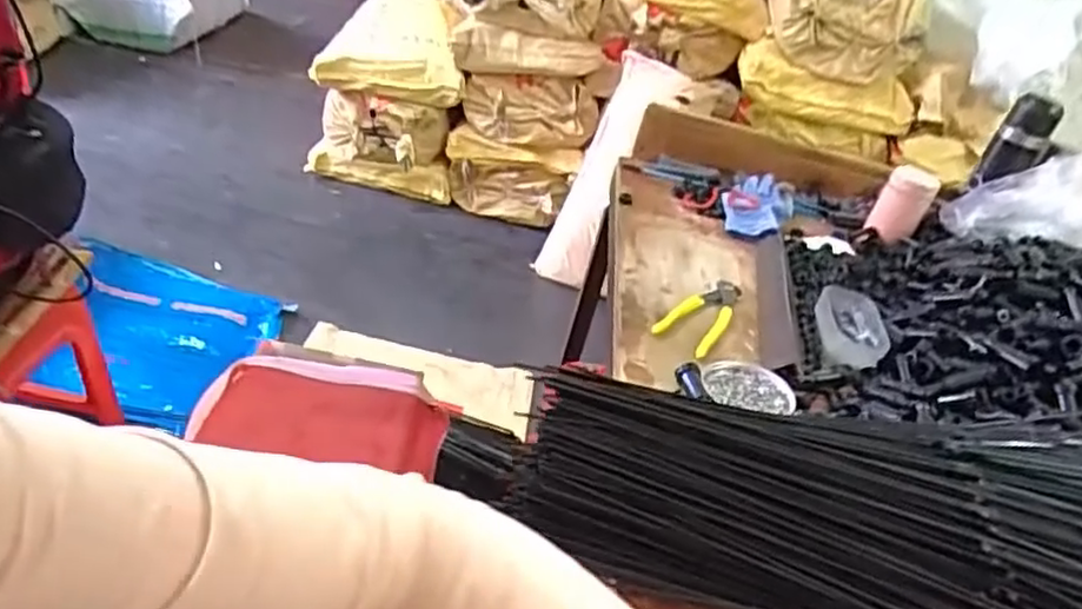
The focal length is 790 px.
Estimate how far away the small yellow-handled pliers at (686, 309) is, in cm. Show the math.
Edge pixels: (740, 289), (693, 355)
Physical size parallel to the image plane ≈ 9.1 cm
Size in pixels = √((740 − 693)² + (355 − 289)²) = 81 px
Depth = focal length × physical size ÷ size in pixels = 790 × 9.1 ÷ 81 = 88.8 cm
